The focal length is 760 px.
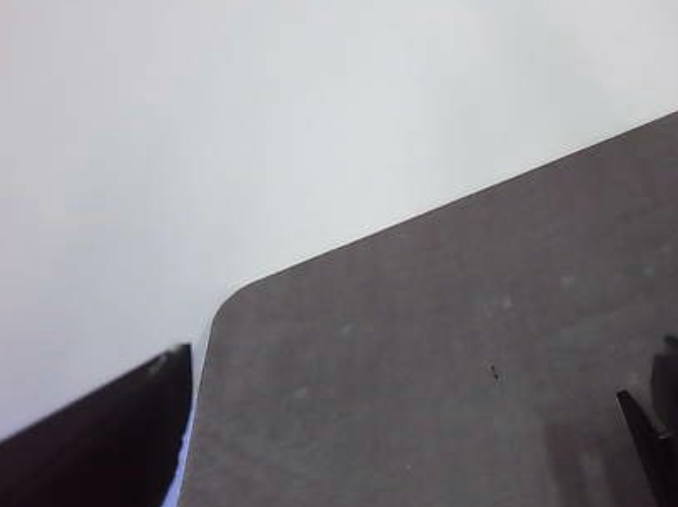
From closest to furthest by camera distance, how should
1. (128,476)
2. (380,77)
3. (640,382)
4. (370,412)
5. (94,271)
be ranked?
1. (128,476)
2. (640,382)
3. (370,412)
4. (380,77)
5. (94,271)

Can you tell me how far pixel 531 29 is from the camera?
0.803m

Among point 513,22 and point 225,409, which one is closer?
point 513,22

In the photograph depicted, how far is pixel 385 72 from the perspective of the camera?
2.733ft

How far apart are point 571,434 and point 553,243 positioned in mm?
239

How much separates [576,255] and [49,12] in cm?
59.1

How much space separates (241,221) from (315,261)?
0.107 meters

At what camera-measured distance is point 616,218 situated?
0.789m

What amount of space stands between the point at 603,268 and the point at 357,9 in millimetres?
371

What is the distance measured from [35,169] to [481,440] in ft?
1.898

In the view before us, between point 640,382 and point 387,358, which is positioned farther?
point 387,358

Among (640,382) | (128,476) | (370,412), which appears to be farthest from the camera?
(370,412)

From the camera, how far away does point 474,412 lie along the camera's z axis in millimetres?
700

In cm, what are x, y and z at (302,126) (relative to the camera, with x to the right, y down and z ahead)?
(-4.2, -14.6, 87.1)

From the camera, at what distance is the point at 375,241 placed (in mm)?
954

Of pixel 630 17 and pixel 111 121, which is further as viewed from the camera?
pixel 111 121

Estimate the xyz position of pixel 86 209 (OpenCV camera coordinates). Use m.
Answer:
(-0.294, -0.052, 0.935)

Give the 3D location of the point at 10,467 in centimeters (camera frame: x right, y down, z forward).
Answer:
(-3.7, 2.4, 9.4)

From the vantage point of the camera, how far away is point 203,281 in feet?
3.287

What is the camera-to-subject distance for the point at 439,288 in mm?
840

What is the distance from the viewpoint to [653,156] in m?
0.830

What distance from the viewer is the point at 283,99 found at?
852 mm

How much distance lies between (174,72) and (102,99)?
0.085 m
